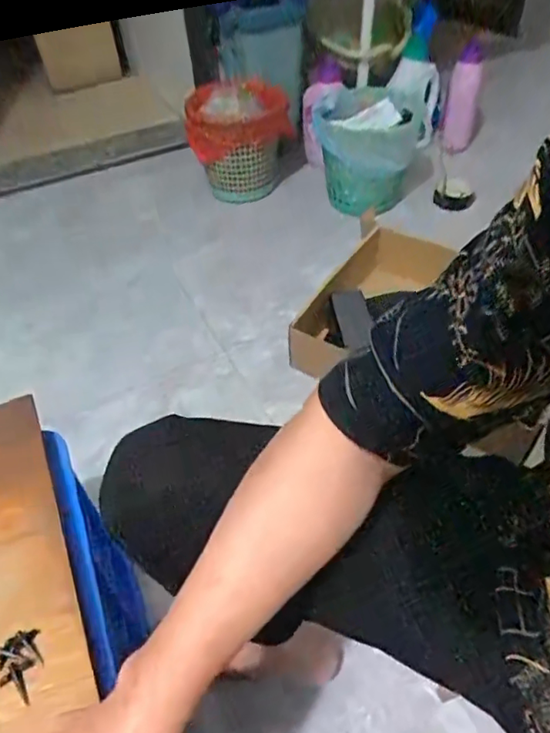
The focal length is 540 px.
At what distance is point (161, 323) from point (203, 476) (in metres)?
1.24

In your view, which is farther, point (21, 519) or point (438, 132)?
point (438, 132)

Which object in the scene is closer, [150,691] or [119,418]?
[150,691]

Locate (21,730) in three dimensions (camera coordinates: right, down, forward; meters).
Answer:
(-0.180, 0.260, 0.387)

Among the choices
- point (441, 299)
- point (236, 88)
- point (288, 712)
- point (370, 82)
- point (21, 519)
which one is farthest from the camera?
point (370, 82)

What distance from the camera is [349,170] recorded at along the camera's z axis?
117.1cm

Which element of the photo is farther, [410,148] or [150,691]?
[410,148]

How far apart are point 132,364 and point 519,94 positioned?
128.9 centimetres

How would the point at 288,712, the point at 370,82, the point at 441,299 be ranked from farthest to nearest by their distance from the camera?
1. the point at 370,82
2. the point at 288,712
3. the point at 441,299

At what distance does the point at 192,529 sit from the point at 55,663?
141 mm

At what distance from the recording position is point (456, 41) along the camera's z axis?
1305mm

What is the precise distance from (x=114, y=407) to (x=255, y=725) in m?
0.56

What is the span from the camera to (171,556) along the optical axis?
45.5 centimetres

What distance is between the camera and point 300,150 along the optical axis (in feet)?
5.08

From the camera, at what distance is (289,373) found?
1.01m

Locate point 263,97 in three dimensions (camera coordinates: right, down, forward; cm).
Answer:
(-2.9, -64.5, 129.9)

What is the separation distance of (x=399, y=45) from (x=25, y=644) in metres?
1.42

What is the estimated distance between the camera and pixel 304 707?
64.7 centimetres

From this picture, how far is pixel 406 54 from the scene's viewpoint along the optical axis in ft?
4.10

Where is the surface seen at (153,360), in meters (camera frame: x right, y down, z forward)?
(-0.390, -0.019, 1.742)

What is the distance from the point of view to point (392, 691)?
0.65 m

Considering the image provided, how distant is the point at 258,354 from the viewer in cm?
104.5
